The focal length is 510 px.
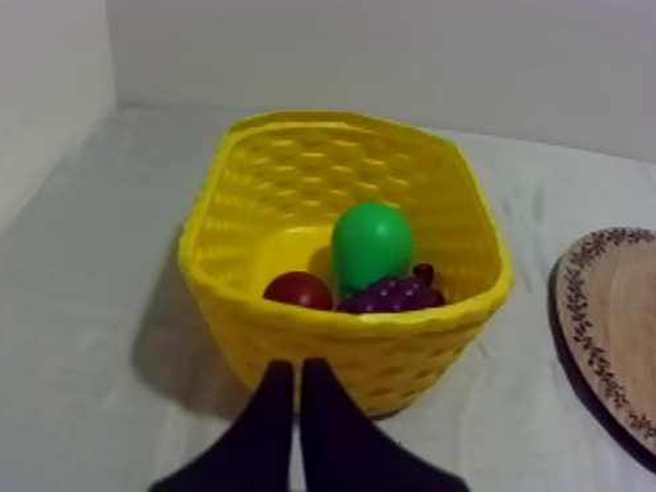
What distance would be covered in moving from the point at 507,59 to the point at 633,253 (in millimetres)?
290

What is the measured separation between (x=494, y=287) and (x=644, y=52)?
1.765 ft

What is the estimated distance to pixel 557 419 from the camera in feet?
1.006

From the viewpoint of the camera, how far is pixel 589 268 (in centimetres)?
42.2

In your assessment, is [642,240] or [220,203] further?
[642,240]

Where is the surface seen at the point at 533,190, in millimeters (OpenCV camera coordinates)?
(232, -62, 535)

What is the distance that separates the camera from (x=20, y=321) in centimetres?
33.6

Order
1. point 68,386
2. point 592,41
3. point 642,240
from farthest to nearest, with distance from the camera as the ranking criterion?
point 592,41 > point 642,240 > point 68,386

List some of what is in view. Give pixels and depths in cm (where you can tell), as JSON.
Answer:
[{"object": "small red fruit", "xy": [299, 288]}, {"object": "yellow basket", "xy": [237, 281]}, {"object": "green pear", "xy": [372, 245], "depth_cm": 36.1}]

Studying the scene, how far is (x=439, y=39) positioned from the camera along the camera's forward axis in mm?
577

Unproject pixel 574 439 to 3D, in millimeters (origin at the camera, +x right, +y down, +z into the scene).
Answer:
(168, 128, 294)

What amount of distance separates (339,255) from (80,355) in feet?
0.660

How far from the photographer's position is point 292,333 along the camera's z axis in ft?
0.748

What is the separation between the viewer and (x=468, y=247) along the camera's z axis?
0.323 meters

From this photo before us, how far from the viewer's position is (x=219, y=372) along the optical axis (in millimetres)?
322

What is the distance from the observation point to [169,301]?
1.213 ft

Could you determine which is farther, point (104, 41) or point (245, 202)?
point (104, 41)

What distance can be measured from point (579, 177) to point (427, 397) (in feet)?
1.290
